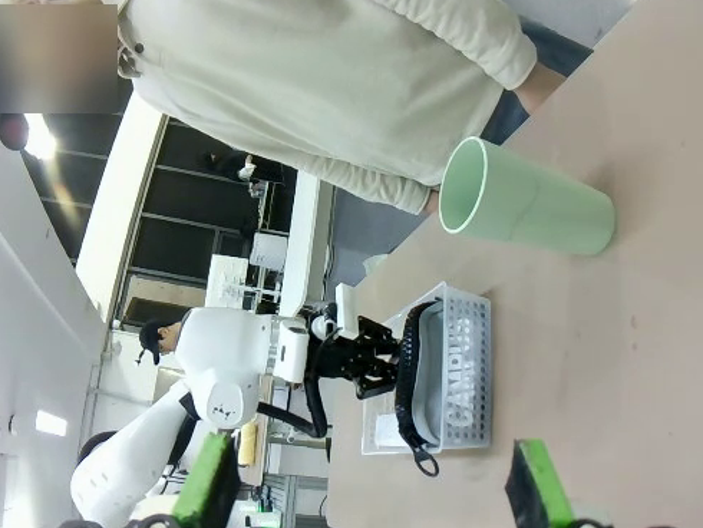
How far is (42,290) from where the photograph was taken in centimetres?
360.7

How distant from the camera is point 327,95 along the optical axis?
72.6 centimetres

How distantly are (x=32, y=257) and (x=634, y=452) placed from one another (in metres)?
4.031

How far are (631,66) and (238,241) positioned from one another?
5.922 meters

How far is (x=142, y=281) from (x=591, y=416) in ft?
19.947

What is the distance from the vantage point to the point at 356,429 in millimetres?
1084

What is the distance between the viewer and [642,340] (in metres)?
0.399

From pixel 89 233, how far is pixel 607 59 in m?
5.501

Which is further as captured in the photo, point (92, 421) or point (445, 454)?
point (92, 421)

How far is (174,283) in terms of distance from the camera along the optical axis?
236.15 inches

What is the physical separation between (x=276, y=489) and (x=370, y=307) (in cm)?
169.9

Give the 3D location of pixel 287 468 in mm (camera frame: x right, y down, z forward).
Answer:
(-401, 1288, 3083)

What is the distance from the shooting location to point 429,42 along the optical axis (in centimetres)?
68.5

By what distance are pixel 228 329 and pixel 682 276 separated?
536mm

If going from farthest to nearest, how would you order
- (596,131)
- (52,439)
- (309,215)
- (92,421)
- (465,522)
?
1. (92,421)
2. (52,439)
3. (309,215)
4. (465,522)
5. (596,131)

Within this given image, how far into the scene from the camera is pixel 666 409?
35.4 cm

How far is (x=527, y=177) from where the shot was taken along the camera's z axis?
42.3cm

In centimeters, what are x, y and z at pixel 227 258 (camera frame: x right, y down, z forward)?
(-133.4, -5.9, 547.8)

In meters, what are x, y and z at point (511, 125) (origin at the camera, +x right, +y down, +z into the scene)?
(0.252, -0.220, 0.775)

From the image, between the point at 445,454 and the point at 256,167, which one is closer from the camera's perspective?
the point at 445,454

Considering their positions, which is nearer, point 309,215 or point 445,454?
point 445,454

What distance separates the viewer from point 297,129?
0.796 metres

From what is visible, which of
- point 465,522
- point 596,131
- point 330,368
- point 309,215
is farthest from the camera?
point 309,215
